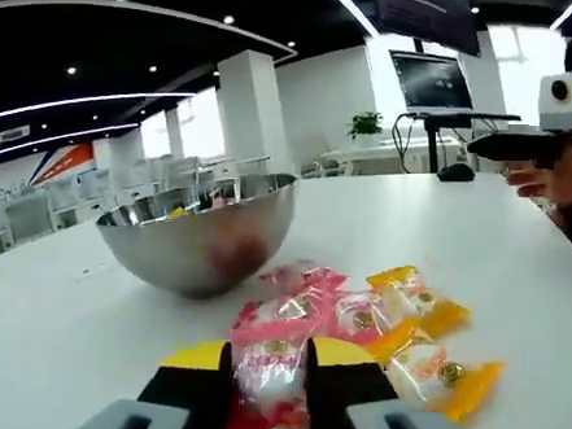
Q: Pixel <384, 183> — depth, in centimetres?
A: It's 64.1 centimetres away.
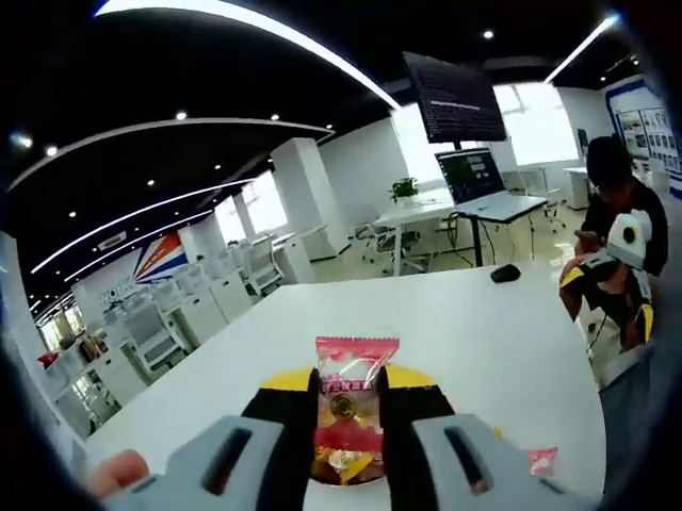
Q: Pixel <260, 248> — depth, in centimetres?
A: It's 258.0 centimetres away.
